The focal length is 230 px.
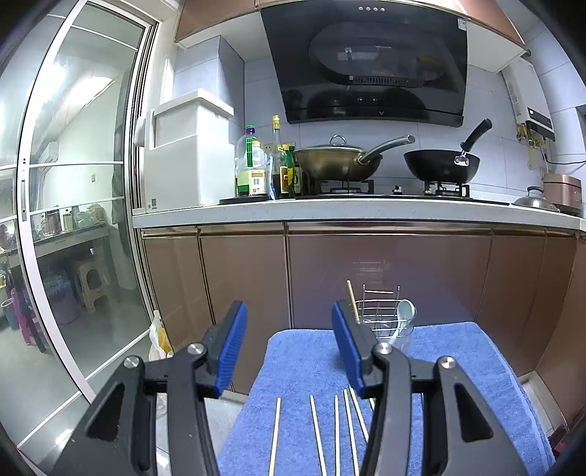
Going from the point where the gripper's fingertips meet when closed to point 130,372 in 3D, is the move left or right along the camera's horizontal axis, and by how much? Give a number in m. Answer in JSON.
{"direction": "left", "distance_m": 0.057}

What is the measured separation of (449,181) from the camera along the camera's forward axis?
2.029ft

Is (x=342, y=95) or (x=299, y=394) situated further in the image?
(x=342, y=95)

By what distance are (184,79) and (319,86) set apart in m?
0.617

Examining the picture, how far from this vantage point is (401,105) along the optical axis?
78.0 cm

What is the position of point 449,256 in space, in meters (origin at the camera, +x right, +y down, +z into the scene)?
(0.395, 0.025, 0.458)

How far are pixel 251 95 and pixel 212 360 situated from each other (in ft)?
4.151

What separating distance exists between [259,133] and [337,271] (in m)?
0.861

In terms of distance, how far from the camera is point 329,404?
33.2cm

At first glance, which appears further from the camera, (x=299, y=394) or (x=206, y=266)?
(x=206, y=266)

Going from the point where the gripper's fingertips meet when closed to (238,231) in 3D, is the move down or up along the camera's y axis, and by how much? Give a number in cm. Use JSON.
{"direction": "up", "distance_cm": 7.2}

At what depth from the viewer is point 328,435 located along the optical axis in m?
0.264

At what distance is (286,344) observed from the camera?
0.525 m

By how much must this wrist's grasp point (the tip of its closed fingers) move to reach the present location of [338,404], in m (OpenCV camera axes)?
(0.087, 0.251, 0.197)

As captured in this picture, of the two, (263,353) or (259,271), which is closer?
(259,271)

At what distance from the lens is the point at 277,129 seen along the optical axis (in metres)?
0.808

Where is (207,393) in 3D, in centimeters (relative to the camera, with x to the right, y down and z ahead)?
(-2.9, 5.2, 6.3)

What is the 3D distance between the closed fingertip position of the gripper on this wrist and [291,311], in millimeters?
479

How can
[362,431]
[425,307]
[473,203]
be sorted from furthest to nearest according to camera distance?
[425,307], [473,203], [362,431]

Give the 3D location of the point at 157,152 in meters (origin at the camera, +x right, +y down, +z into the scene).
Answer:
(-0.417, -0.297, 0.573)

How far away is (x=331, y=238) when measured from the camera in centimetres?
51.8

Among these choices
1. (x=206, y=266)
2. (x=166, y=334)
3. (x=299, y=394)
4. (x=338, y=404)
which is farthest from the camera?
(x=166, y=334)

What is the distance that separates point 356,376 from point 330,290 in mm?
490

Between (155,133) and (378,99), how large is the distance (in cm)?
90.1

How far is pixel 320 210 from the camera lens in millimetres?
501

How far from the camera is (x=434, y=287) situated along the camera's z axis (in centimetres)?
48.6

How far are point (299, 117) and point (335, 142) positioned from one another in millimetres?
304
